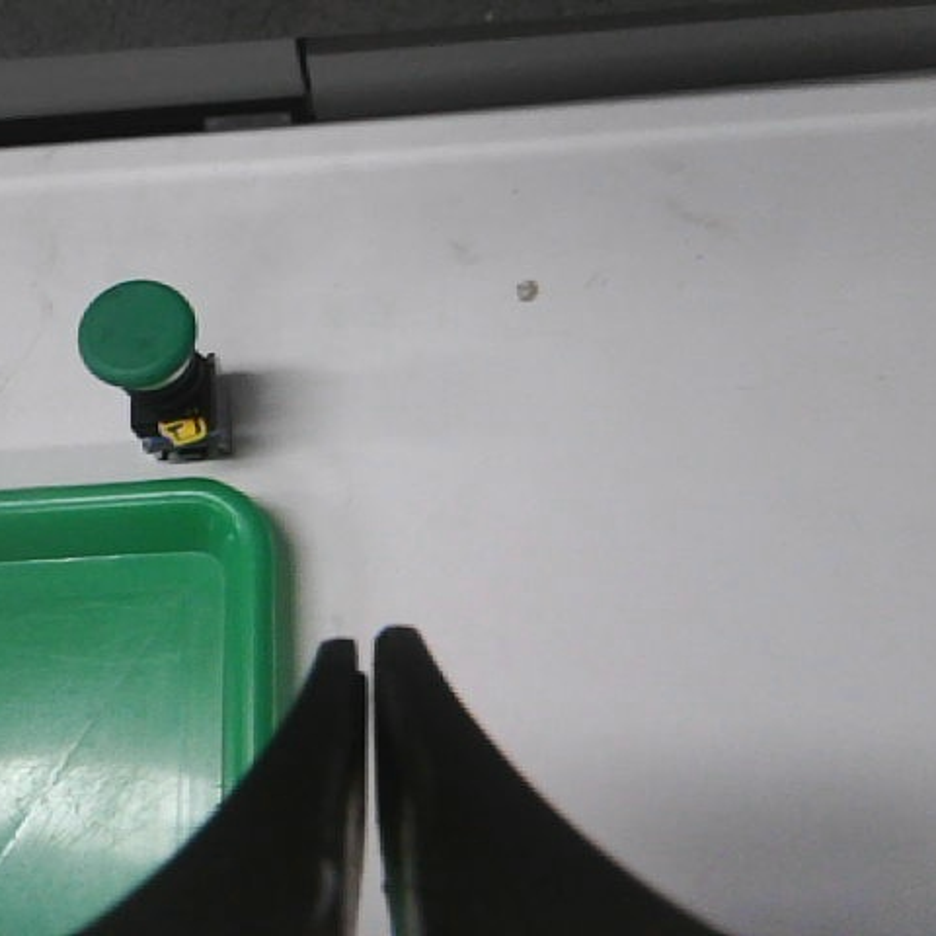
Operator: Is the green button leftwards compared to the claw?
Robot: Yes.
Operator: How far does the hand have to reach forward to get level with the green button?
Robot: 20 centimeters.
